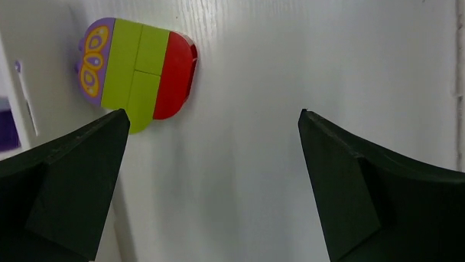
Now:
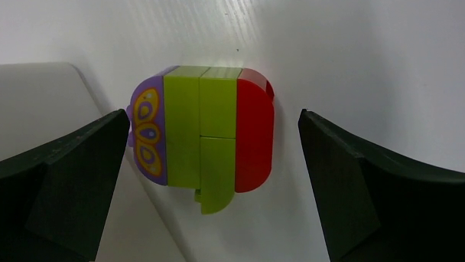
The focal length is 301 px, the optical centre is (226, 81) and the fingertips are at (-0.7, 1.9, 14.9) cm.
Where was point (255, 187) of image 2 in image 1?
[168, 116]
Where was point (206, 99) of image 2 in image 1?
[144, 43]
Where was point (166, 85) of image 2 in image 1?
[116, 26]
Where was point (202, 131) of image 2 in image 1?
[136, 66]
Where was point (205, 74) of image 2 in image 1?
[148, 24]
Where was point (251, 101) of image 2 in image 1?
[177, 51]
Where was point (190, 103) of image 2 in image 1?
[132, 44]
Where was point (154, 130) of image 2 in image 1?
[99, 59]
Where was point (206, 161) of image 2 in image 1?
[135, 90]
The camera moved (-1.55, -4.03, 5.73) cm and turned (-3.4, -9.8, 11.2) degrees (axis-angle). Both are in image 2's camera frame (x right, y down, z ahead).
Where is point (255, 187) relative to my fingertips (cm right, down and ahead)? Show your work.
In image 1: (168, 116)
Lens distortion: small
Corrected for the turn = (168, 116) rotated by (3.4, 9.8, -11.2) degrees = (226, 103)
Shift in y = 103 - 187 = -84 px
Pixels from centre = 103 - 81 = 22 px
Depth = (focal length × move down - pixels from centre × move ahead) / shift = (301 × (-4.03) - 22 × 5.73) / (-84) = (-1213.03 - 126.06) / (-84) = -1339.09 / (-84) = 15.9 cm
Right of the camera = (x - centre x) × depth / focal length = (255 - 226) × 15.9 / 301 = 1.5 cm
Down from the camera = (y - centre y) × depth / focal length = (187 - 81) × 15.9 / 301 = 5.6 cm
From the fingertips = (right, down, depth) - fingertips = (1.5, 5.6, 15.9) - (-0.7, 1.9, 14.9) = (2.2, 3.7, 1.0) cm
If I closed now, would that point be between the fingertips? no
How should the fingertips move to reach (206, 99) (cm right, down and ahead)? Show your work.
In image 1: (144, 43)
Lens distortion: small
Corrected for the turn = (144, 43) rotated by (3.4, 9.8, -11.2) degrees = (189, 38)
Shift in y = 38 - 99 = -61 px
Pixels from centre = 38 - 81 = -43 px
Depth = (focal length × move down - pixels from centre × move ahead) / shift = (301 × (-4.03) - (-43) × 5.73) / (-61) = (-1213.03 - (-246.39)) / (-61) = -966.64 / (-61) = 15.8 cm
Right of the camera = (x - centre x) × depth / focal length = (206 - 226) × 15.8 / 301 = -1.0 cm
Down from the camera = (y - centre y) × depth / focal length = (99 - 81) × 15.8 / 301 = 0.9 cm
From the fingertips = (right, down, depth) - fingertips = (-1.0, 0.9, 15.8) - (-0.7, 1.9, 14.9) = (-0.3, -1.0, 0.9) cm
If I closed now, would that point be between the fingertips? maybe
